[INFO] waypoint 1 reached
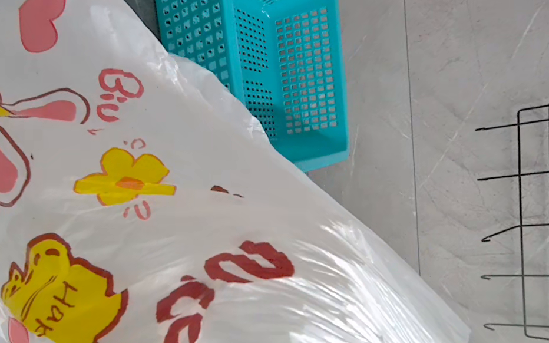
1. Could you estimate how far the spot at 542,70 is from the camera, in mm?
722 millimetres
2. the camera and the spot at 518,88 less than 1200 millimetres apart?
yep
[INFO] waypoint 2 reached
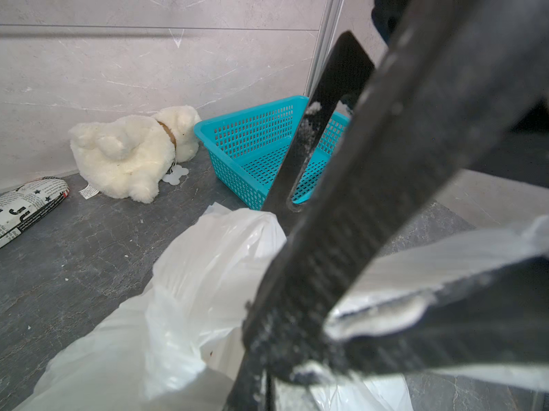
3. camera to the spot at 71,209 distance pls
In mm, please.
387 millimetres
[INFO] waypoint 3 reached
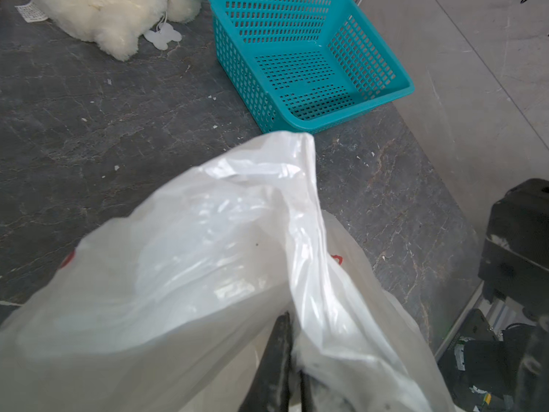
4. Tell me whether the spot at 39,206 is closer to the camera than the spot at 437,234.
yep
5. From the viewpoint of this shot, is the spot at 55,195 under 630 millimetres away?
yep
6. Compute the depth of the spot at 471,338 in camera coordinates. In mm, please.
404 millimetres
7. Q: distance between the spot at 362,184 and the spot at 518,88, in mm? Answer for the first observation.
278 millimetres
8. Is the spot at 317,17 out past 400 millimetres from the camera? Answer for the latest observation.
yep
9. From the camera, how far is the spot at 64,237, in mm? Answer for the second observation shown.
353 millimetres
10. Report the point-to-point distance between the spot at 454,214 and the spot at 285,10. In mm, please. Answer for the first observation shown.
445 millimetres
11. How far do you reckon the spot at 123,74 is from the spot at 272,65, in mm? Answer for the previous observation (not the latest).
380 millimetres
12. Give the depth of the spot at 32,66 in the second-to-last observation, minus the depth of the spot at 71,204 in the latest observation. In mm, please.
71 millimetres
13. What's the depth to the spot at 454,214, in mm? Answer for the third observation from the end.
766 millimetres
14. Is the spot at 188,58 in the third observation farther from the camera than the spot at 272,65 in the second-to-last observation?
nope
